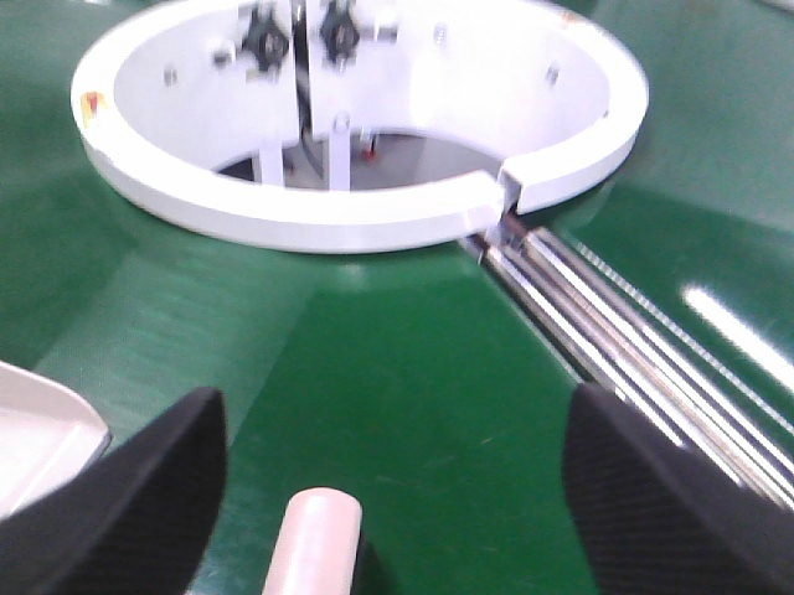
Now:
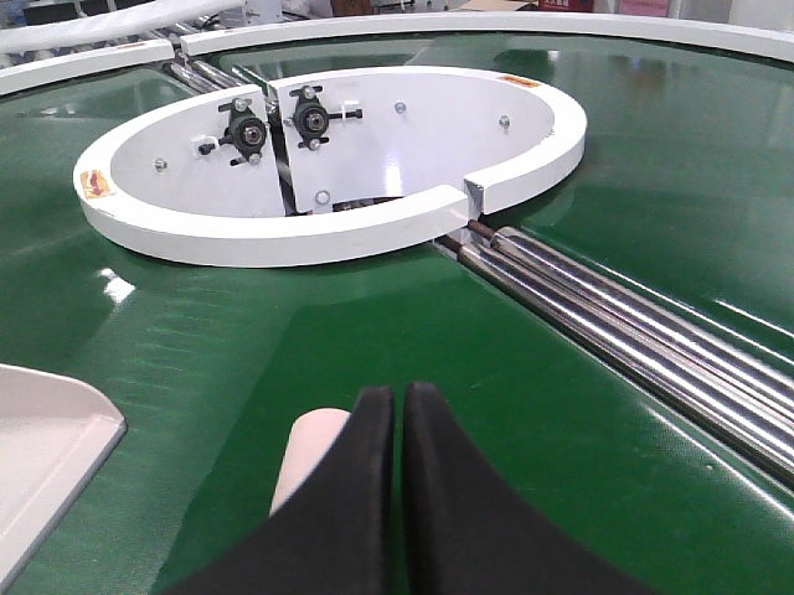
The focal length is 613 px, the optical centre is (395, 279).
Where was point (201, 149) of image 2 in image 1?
[216, 59]
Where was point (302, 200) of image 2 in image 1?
[319, 122]
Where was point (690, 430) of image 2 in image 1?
hidden
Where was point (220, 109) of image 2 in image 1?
[240, 12]
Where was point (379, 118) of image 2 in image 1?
[414, 41]
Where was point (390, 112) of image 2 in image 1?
[427, 35]
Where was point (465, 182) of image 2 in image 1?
[504, 174]
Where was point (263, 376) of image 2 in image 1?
[260, 393]
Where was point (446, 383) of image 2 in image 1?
[453, 433]
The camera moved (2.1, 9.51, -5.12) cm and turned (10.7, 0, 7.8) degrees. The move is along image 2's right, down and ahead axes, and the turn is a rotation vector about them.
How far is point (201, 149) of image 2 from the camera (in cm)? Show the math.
Match in image 1: (216, 59)
Lens distortion: small
Without the rotation = (216, 59) rotated by (-10.7, 0, -7.8) degrees = (204, 206)
Parallax in y = 206 - 149 = 57 px
Pixels from centre = 206 - 279 = -73 px
Depth = (focal length * move down - pixels from centre * move ahead) / parallax = (613 * 9.51 - (-73) * (-5.12)) / 57 = (5829.63 - 373.76) / 57 = 5455.87 / 57 = 95.7 cm
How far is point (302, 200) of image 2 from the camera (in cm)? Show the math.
Match in image 1: (319, 122)
Lens distortion: small
Without the rotation = (319, 122) rotated by (-10.7, 0, -7.8) degrees = (309, 251)
Parallax in y = 251 - 200 = 51 px
Pixels from centre = 251 - 279 = -28 px
Depth = (focal length * move down - pixels from centre * move ahead) / parallax = (613 * 9.51 - (-28) * (-5.12)) / 51 = (5829.63 - 143.36) / 51 = 5686.27 / 51 = 111.5 cm
